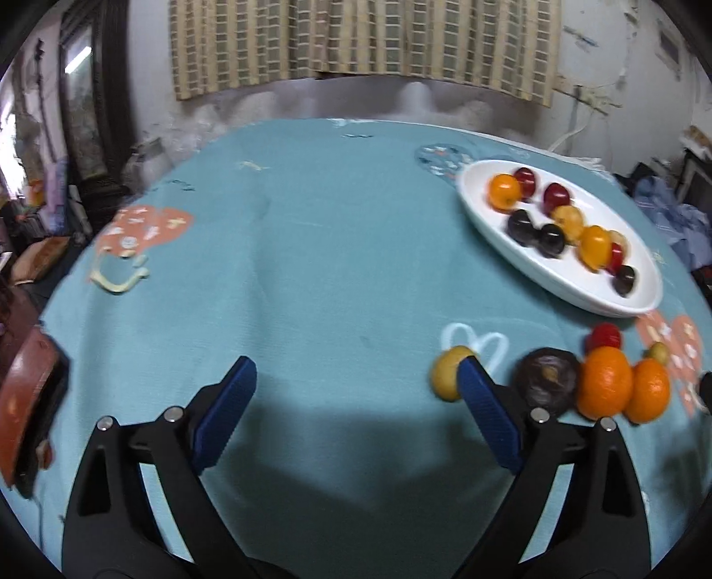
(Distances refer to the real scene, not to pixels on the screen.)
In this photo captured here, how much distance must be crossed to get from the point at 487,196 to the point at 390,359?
213 mm

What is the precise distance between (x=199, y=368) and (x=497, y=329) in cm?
18.2

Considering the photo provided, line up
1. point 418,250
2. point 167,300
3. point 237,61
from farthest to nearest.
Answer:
1. point 237,61
2. point 418,250
3. point 167,300

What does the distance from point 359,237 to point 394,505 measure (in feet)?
0.61

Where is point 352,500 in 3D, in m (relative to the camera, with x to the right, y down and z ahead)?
(-0.002, 0.095, 0.092)

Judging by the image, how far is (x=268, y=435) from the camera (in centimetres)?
11.1

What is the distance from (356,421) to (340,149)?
1.160 ft

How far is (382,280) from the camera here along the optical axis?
0.606 ft

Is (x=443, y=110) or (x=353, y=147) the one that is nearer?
(x=353, y=147)

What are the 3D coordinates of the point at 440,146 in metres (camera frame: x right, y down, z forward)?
(0.131, -0.213, 0.375)

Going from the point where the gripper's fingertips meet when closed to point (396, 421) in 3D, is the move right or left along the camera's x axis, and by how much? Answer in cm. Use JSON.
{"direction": "right", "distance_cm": 2.0}

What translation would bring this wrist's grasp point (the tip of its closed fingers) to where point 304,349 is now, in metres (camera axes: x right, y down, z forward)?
(-0.029, 0.002, 0.015)

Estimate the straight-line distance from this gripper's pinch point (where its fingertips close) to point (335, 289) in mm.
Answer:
58

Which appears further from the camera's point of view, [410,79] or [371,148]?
[410,79]

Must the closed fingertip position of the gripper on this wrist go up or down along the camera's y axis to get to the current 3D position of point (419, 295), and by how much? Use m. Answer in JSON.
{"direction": "up", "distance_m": 0.027}

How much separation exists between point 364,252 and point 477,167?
0.18 metres

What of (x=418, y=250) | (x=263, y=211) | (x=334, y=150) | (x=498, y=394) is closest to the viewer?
(x=498, y=394)

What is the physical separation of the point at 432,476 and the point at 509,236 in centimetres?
20.6

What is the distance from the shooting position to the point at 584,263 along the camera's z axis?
0.20 m

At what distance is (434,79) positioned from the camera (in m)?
0.70

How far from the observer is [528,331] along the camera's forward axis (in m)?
0.15

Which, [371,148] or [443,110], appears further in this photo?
[443,110]

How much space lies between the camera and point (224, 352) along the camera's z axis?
0.14 m

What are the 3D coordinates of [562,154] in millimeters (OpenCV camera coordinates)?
(857, -532, 803)

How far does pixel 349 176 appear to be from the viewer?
0.30 metres

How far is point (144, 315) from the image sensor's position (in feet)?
0.49

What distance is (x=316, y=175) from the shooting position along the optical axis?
29.9cm
